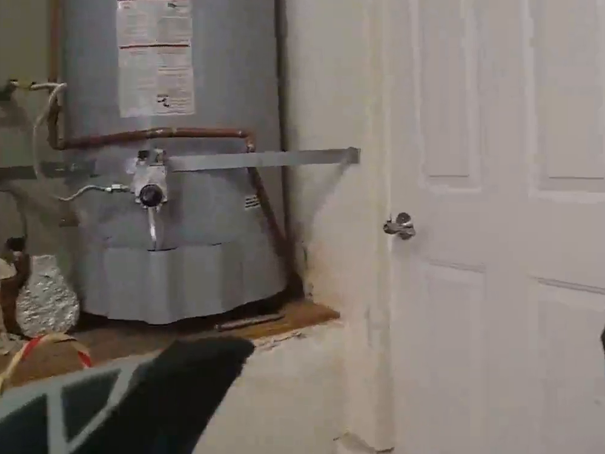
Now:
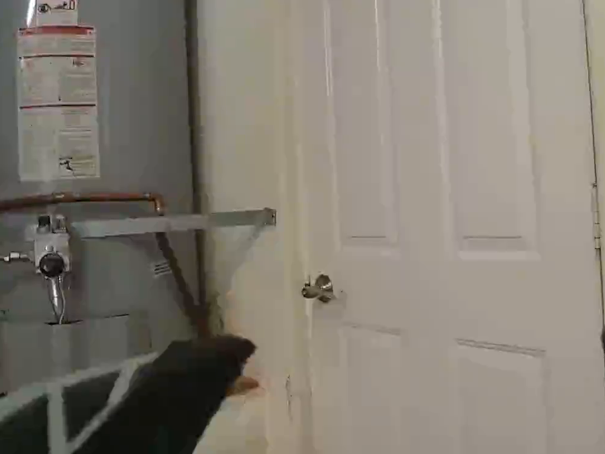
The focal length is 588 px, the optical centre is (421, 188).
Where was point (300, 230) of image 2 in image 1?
[383, 168]
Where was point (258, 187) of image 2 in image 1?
[345, 125]
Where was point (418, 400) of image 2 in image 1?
[493, 336]
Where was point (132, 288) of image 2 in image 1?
[225, 219]
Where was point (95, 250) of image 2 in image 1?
[191, 182]
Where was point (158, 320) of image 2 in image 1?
[248, 250]
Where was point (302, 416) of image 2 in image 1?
[380, 346]
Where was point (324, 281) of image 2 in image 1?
[404, 219]
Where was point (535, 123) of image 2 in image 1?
out of view
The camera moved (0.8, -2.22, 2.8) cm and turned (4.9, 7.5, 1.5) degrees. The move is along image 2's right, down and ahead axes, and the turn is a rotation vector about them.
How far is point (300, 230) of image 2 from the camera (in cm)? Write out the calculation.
Match in image 1: (383, 168)
Lens distortion: small
Without the rotation = (383, 168) rotated by (-4.9, -7.5, -1.5) degrees = (305, 221)
Shift in y = 221 - 230 = -9 px, too small to triangulate
Depth by eye ~ 153.5 cm
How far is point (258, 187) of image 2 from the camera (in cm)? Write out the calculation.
Match in image 1: (345, 125)
Lens distortion: small
Without the rotation = (345, 125) rotated by (-4.9, -7.5, -1.5) degrees = (265, 178)
Shift in y = 178 - 187 = -9 px, too small to triangulate
Depth by eye ~ 160.9 cm
